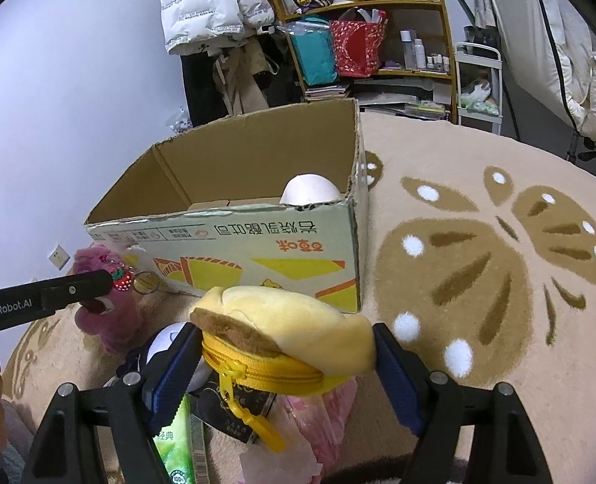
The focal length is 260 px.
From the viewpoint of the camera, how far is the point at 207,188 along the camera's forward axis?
31.0cm

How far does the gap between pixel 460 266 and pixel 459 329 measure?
0.190 feet

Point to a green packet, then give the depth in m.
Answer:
(174, 443), 0.111 m

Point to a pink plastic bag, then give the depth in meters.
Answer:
(306, 451), 0.107 meters

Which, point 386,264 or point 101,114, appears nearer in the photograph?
point 386,264

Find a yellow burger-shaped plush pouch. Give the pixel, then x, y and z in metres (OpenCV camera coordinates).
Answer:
[282, 327], at (-0.006, 0.033, 0.094)

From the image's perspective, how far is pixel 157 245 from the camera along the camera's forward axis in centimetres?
16.6

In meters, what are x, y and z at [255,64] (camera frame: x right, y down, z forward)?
(-0.183, -0.836, 0.976)

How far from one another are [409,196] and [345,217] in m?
0.180

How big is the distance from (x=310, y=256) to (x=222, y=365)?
2.97 inches

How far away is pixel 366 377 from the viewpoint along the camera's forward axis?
15.1 cm

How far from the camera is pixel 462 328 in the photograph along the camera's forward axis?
5.99 inches

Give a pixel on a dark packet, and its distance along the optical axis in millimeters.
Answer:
(214, 413), 130 millimeters

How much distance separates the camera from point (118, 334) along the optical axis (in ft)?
0.556

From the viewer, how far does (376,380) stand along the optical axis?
0.485ft

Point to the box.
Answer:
(244,248)

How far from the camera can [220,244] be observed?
0.147 meters

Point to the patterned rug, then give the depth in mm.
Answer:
[494, 274], 171 mm

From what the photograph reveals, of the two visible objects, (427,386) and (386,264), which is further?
(386,264)

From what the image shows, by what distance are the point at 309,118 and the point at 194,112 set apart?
1.070m

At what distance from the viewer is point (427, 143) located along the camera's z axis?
337 mm

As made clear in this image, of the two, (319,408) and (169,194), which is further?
(169,194)

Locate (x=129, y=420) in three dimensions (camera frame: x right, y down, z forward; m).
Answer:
(-0.045, 0.047, 0.044)
